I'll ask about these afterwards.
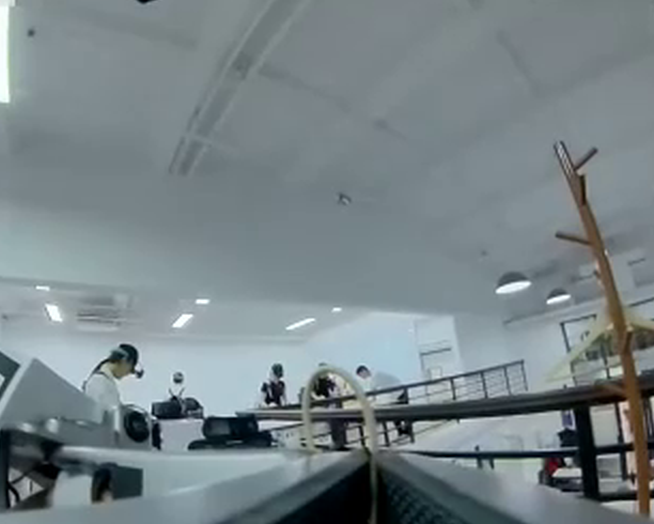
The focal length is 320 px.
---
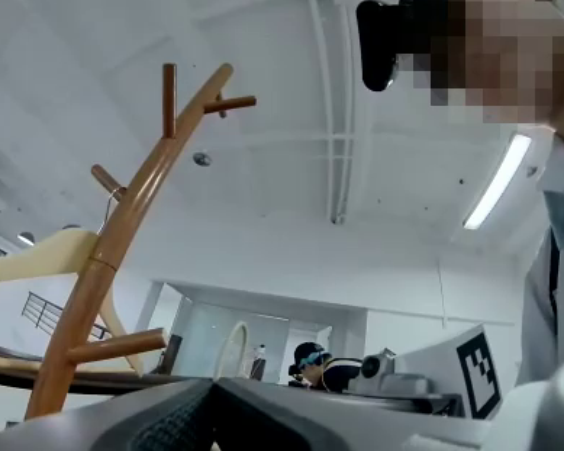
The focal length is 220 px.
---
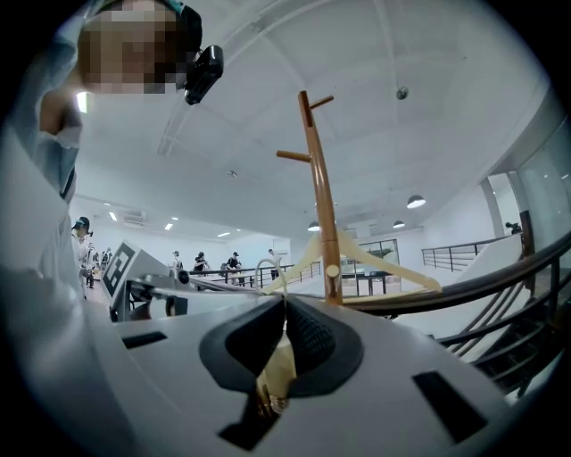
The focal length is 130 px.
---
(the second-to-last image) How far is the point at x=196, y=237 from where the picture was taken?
Around 12.1 feet.
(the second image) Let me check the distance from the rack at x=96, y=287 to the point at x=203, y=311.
Around 15.5 feet.
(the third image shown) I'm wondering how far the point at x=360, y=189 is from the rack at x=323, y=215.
Around 16.1 feet.
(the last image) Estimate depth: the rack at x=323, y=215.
Around 0.8 feet.
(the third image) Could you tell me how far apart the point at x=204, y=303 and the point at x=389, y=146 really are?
Around 13.5 feet.
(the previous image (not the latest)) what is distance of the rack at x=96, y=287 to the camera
Around 0.5 feet.
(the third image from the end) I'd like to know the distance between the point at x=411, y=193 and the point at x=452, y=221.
Around 3.5 feet.
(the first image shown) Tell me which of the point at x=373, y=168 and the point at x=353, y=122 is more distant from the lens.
The point at x=373, y=168.
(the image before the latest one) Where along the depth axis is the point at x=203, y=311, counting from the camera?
Around 14.0 feet.
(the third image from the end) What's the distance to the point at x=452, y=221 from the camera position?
Around 15.9 feet.
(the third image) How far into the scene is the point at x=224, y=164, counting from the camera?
Around 9.7 feet.
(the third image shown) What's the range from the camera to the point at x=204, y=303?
Around 0.3 feet.
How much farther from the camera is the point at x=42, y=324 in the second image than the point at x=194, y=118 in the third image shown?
4.0 feet.
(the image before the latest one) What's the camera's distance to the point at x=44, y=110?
Around 6.7 feet.
